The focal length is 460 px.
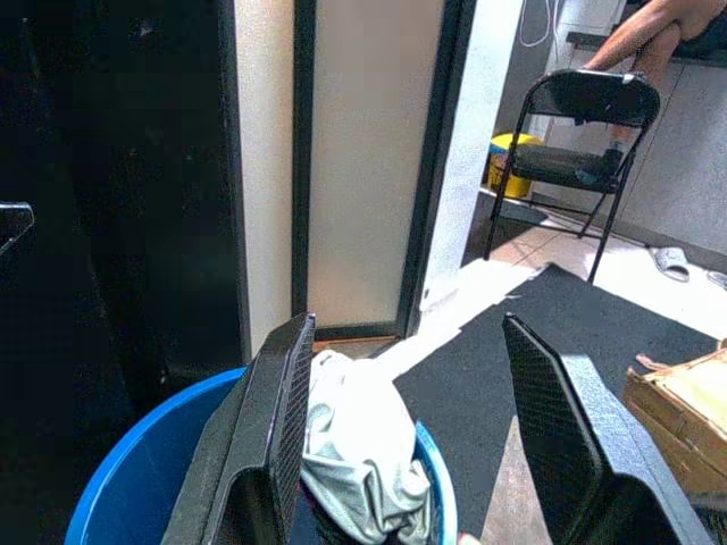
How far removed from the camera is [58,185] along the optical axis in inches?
12.64

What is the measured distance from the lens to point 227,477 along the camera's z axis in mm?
65

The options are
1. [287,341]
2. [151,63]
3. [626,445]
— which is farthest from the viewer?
[151,63]

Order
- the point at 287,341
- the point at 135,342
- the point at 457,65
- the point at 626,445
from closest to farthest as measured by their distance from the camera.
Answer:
the point at 626,445, the point at 287,341, the point at 135,342, the point at 457,65

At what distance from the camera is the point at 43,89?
0.293 m

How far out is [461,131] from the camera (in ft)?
3.668

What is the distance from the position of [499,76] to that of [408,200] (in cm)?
38.3

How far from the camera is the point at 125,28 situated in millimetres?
319

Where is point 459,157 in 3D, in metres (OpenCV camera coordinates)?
(0.239, -0.280, 1.158)

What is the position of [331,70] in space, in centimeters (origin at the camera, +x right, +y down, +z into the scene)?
(-6.8, -40.2, 93.2)

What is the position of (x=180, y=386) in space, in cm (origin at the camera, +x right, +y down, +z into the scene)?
(-20.0, 12.8, 49.7)

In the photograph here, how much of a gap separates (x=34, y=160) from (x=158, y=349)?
0.213m

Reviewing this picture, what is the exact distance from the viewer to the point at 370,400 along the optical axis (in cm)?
44.5

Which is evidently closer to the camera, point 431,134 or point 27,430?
point 27,430

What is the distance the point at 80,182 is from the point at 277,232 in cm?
67.0

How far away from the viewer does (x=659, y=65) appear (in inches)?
59.58

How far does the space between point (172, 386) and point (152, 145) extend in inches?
10.10

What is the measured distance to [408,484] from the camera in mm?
402

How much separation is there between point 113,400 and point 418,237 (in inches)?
34.92

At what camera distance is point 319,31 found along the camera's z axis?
89.2 centimetres

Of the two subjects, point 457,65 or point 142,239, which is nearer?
point 142,239

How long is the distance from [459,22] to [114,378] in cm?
92.6

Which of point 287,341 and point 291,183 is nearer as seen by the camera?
point 287,341
